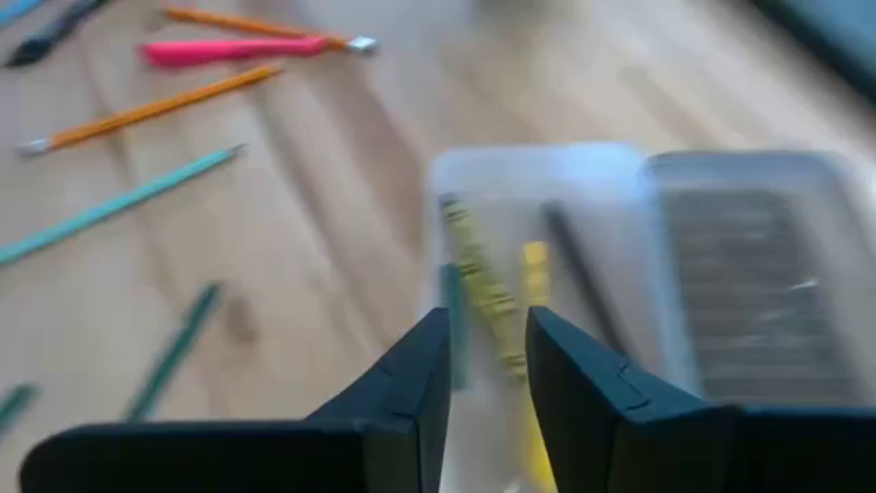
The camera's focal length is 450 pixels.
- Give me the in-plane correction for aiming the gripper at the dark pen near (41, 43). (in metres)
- Left: 0.33 m / up: 0.08 m.
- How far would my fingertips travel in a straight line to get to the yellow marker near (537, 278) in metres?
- About 0.17 m.
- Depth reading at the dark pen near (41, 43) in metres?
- About 0.35 m.
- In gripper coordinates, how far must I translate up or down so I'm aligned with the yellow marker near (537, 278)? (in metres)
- Down: 0.06 m.
